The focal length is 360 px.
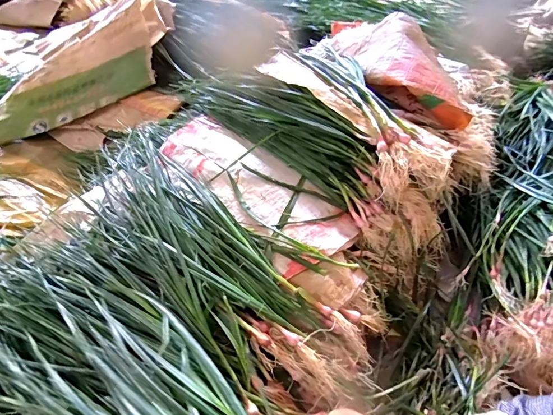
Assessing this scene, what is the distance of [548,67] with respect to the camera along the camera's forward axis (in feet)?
4.876

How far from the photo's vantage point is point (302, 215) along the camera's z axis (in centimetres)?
60.3

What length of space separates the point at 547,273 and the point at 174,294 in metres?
0.693

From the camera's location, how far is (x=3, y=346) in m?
0.491

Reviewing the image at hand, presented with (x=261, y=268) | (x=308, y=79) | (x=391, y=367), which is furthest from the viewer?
(x=308, y=79)

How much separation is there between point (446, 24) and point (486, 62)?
0.264 meters

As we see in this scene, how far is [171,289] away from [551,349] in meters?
0.626

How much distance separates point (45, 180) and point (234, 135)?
58.1cm

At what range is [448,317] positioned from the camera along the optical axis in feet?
2.487

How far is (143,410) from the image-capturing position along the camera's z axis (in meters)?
0.349

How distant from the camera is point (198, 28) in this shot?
3.369 ft

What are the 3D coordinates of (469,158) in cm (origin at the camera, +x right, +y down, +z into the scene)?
(40.1, -10.1, 73.9)

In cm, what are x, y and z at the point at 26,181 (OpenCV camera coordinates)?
(-66.5, -6.9, 94.3)

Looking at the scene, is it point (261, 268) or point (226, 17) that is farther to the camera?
point (226, 17)

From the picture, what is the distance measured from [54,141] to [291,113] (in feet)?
2.499

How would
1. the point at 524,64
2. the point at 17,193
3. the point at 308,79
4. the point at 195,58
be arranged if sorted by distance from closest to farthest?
the point at 308,79
the point at 17,193
the point at 195,58
the point at 524,64

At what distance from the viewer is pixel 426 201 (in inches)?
24.32

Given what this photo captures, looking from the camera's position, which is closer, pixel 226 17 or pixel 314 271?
pixel 314 271

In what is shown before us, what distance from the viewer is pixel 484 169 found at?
0.751 meters

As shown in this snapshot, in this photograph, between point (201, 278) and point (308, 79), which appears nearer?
point (201, 278)

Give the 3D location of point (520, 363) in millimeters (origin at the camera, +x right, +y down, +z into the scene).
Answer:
(416, 267, 607)

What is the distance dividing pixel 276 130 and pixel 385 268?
320mm

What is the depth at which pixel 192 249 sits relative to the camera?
52.1 centimetres
